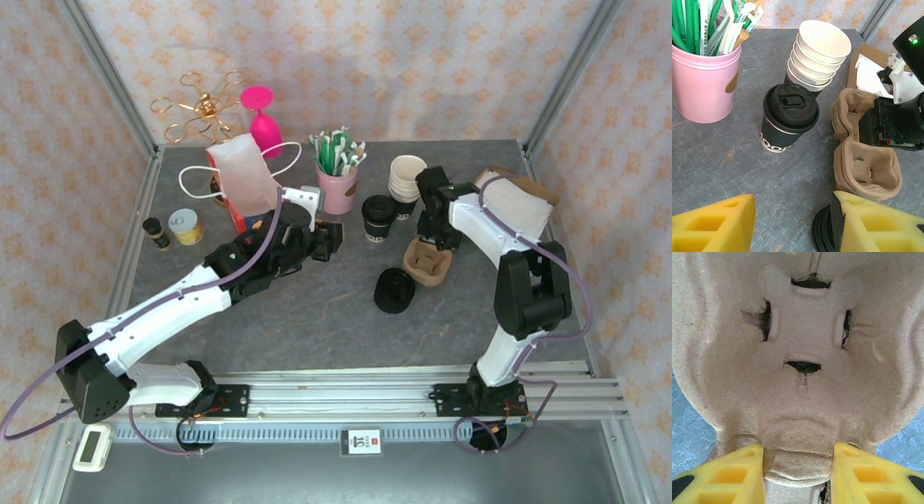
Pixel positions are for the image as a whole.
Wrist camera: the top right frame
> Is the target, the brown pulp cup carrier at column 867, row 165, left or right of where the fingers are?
right
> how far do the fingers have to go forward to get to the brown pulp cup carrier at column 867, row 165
25.3 cm
